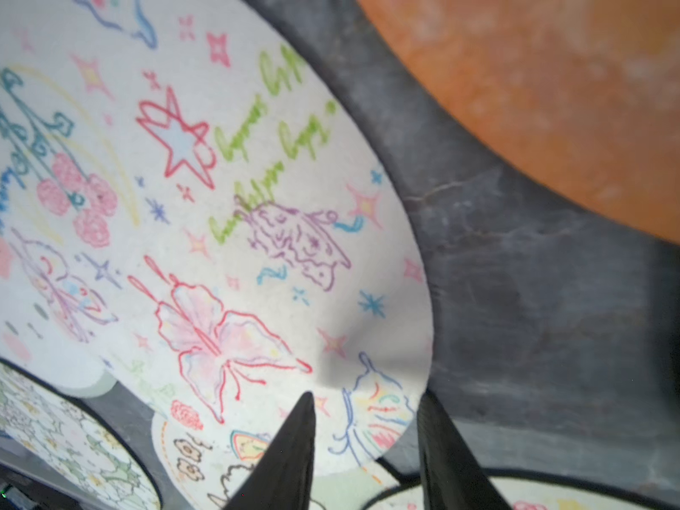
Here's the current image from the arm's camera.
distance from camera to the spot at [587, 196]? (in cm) 4.9 centimetres
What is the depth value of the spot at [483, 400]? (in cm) 8.4 centimetres
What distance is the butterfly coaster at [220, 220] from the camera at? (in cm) 8.8 centimetres
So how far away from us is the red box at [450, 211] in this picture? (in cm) The camera can't see the red box from here.
